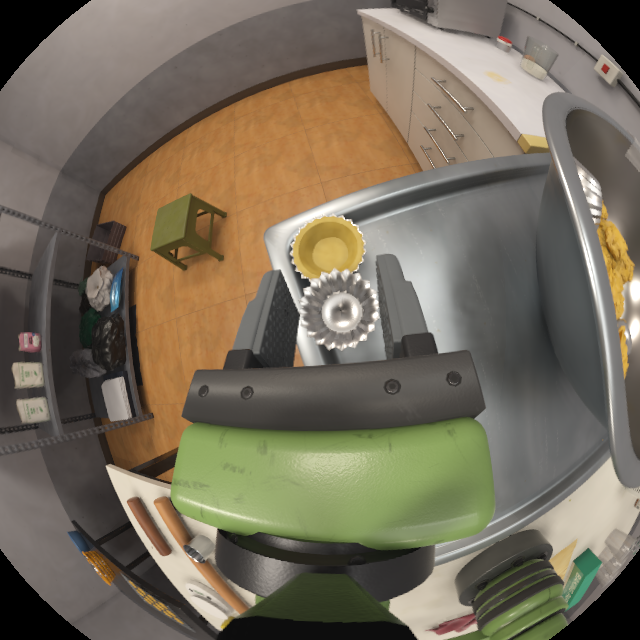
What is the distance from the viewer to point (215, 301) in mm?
1151

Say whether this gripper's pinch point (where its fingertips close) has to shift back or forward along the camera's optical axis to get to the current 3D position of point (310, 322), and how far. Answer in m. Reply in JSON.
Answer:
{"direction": "forward", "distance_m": 0.021}

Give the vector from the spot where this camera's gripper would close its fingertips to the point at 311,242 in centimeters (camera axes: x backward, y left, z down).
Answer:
(-7.3, 1.5, -5.1)

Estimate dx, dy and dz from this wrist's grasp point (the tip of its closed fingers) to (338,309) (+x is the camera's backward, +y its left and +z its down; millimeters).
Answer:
(-28, -5, 11)

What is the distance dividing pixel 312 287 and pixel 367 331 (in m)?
0.044

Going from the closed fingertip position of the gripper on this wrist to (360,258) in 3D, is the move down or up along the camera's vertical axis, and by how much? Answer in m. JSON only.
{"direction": "up", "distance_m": 0.032}

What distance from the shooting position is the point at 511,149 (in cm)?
32.4

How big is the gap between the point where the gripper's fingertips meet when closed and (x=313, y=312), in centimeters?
3.1

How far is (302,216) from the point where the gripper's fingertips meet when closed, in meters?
0.108

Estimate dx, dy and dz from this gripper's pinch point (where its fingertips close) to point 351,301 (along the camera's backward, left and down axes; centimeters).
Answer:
(-2.7, -1.4, 0.5)

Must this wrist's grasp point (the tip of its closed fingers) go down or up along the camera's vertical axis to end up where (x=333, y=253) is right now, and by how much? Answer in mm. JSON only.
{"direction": "up", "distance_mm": 41}

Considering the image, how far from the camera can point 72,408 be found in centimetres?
110.8

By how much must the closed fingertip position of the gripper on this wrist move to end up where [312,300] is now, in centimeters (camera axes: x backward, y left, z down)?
(-2.2, 1.2, 0.5)

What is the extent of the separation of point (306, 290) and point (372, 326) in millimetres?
47

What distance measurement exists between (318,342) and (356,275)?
47 mm

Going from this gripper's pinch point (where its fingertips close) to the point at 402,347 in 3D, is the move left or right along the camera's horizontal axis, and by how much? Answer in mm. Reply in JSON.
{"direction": "right", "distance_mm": 20}

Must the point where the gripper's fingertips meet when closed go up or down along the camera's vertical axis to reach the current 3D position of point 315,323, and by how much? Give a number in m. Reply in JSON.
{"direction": "down", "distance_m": 0.020}

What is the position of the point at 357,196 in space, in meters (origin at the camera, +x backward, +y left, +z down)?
(-0.193, -0.034, -0.112)

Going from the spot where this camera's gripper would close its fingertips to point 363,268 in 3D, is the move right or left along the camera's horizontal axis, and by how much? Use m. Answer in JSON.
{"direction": "right", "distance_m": 0.031}

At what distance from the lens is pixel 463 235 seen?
18.6cm
